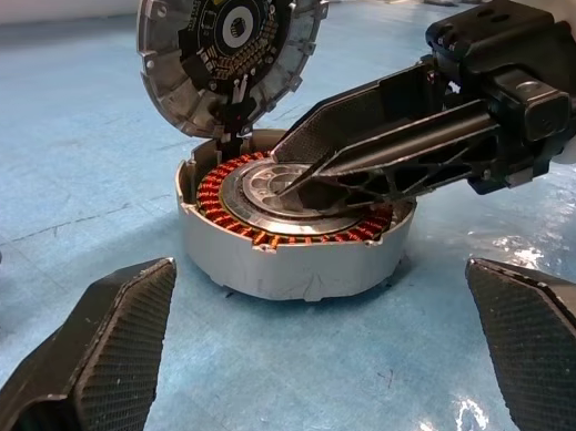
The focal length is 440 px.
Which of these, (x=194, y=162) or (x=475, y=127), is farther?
(x=194, y=162)

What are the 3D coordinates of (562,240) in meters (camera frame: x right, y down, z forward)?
(0.143, 0.013, 0.227)

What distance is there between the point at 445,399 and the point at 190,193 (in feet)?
0.401

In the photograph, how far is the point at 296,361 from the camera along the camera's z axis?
14.6 centimetres

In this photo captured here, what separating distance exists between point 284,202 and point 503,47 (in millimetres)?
88

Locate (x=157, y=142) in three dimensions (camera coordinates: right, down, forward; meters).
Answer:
(-0.086, -0.048, 0.289)

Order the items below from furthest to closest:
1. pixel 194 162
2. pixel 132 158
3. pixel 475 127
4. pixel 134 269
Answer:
pixel 132 158, pixel 194 162, pixel 475 127, pixel 134 269

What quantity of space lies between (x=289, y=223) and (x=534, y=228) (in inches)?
6.08

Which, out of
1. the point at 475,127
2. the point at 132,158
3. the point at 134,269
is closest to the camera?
the point at 134,269

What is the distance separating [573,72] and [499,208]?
0.117 m

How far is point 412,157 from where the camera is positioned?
0.467 feet

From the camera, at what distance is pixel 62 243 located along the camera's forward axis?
19.1cm

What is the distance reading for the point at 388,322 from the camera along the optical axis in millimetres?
164

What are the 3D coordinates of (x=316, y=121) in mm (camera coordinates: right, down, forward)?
(12, -39, 185)

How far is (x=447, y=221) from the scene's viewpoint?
0.752ft

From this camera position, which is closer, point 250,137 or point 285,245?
point 285,245

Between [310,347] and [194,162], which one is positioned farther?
[194,162]

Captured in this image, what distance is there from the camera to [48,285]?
167mm

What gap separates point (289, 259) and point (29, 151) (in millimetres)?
212

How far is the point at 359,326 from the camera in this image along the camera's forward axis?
162mm

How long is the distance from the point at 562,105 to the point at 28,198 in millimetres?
233

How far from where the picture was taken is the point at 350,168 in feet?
0.491

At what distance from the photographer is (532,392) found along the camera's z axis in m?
0.076
